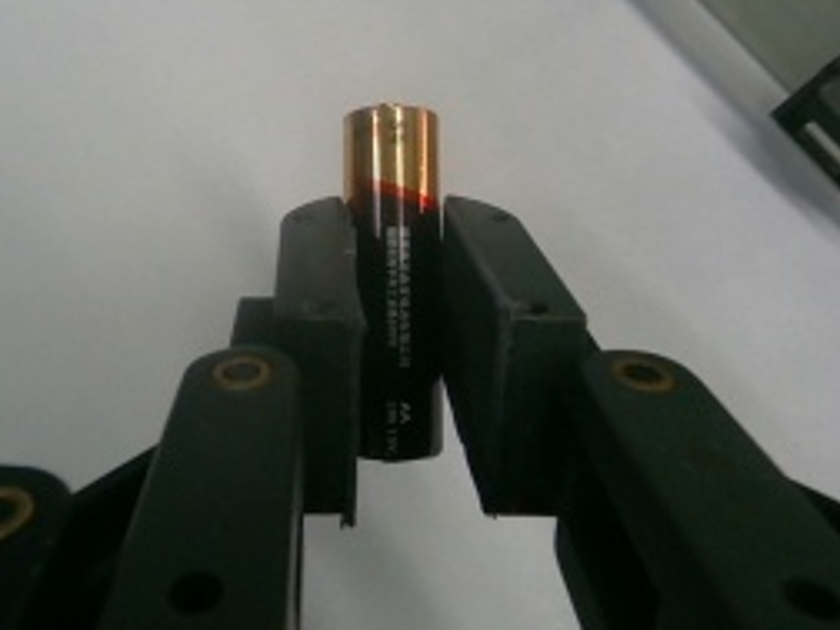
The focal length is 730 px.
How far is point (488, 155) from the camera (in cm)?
17.3
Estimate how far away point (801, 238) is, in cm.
16.5
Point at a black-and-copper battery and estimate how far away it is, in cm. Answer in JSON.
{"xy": [391, 131], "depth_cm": 9.6}
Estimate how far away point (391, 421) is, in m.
0.09
